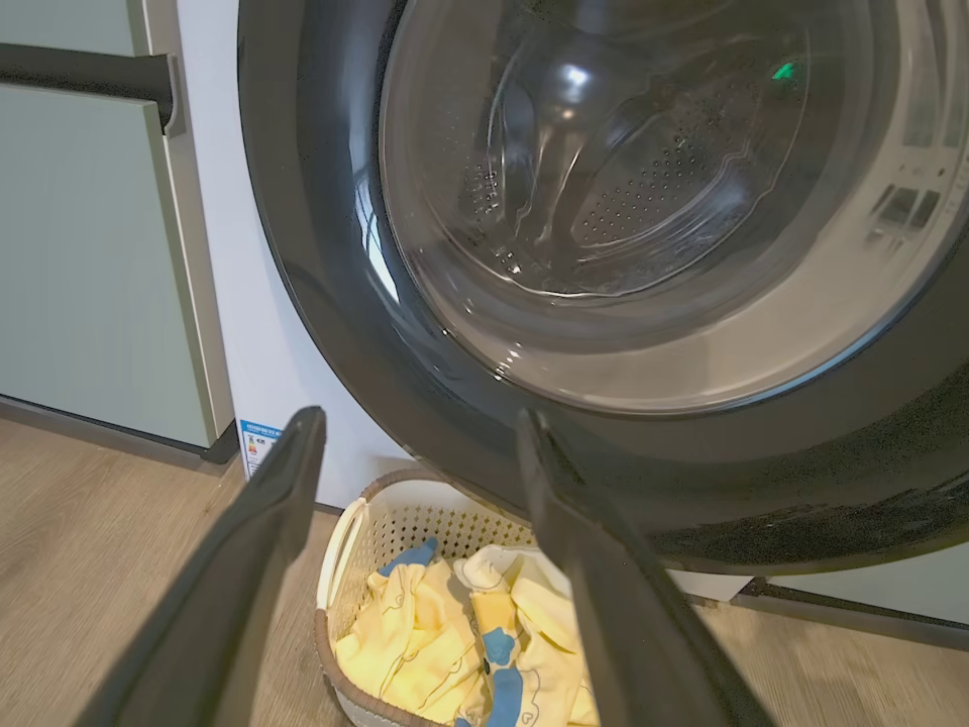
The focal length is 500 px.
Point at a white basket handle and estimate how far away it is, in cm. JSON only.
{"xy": [351, 518], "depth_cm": 44.6}
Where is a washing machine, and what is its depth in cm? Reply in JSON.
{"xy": [679, 223], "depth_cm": 35.9}
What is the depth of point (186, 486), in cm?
66.2
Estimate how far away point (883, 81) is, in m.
0.274
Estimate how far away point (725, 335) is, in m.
0.382
